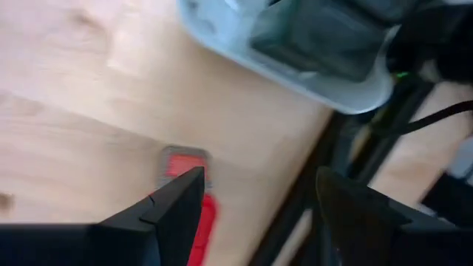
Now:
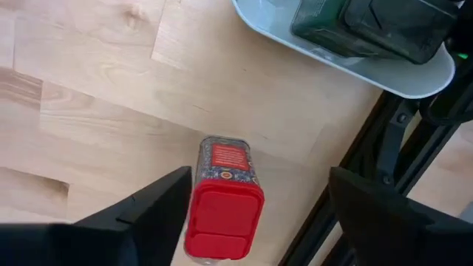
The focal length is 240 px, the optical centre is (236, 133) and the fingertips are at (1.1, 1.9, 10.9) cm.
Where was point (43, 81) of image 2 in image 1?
out of view
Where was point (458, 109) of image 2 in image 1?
[399, 122]
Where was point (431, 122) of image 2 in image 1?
[377, 133]
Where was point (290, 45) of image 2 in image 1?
[242, 61]
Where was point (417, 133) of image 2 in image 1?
[366, 144]
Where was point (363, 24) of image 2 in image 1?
[307, 45]
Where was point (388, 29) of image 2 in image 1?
[329, 50]
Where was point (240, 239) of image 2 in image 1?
[197, 250]
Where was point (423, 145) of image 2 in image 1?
[371, 155]
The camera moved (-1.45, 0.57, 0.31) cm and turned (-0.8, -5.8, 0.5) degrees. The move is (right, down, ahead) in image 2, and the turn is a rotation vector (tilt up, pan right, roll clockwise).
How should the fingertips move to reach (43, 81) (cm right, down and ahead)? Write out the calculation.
Same point in image 1: out of view, so can't triangulate
Depth by eye: about 19.4 cm
Right of the camera: about -15.9 cm
Down from the camera: about -4.2 cm
From the fingertips = (right, down, depth) - fingertips = (-15.9, -4.2, 19.4) - (1.1, 1.9, 10.9) = (-17.0, -6.1, 8.5) cm
Is that point where the fingertips would close? no
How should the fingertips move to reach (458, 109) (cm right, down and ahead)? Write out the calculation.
Same point in image 1: (399, 122)
Lens distortion: small
With the camera's turn undone = (399, 122) rotated by (0.8, 5.8, -0.5) degrees = (437, 116)
Disparity in x = 437 - 458 = -21 px
Pixels from centre = 437 - 236 = 201 px
Depth = (focal length * move right - pixels from centre * move ahead) / disparity = (240 * (-1.45) - 201 * 0.31) / (-21) = (-348 - 62.31) / (-21) = -410.31 / (-21) = 19.5 cm
Right of the camera: about 18.3 cm
Down from the camera: about -1.9 cm
From the fingertips = (right, down, depth) - fingertips = (18.3, -1.9, 19.5) - (1.1, 1.9, 10.9) = (17.2, -3.8, 8.6) cm
Is that point where the fingertips would close? no
